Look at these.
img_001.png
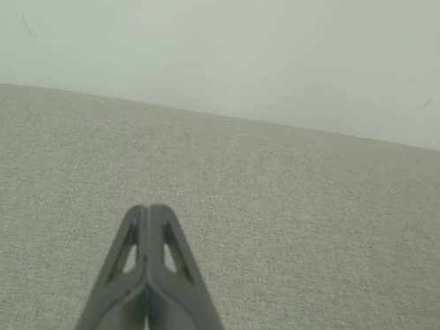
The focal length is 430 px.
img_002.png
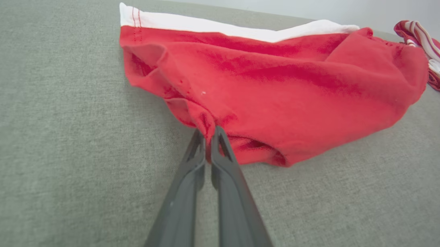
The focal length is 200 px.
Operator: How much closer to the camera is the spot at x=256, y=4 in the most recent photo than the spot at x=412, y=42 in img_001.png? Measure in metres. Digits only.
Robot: 0.138
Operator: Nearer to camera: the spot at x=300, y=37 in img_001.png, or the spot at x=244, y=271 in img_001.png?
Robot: spot at x=244, y=271 in img_001.png
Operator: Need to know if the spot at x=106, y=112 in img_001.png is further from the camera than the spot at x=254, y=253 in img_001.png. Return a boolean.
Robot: true
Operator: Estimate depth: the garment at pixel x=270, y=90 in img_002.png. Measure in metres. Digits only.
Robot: 0.153
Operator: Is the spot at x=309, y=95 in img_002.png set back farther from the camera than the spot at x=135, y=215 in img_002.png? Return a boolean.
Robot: true
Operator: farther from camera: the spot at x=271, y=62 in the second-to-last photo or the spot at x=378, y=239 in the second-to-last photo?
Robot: spot at x=271, y=62 in the second-to-last photo
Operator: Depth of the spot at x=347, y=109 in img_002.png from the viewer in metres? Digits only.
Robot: 0.155
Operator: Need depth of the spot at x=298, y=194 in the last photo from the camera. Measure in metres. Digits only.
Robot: 0.131
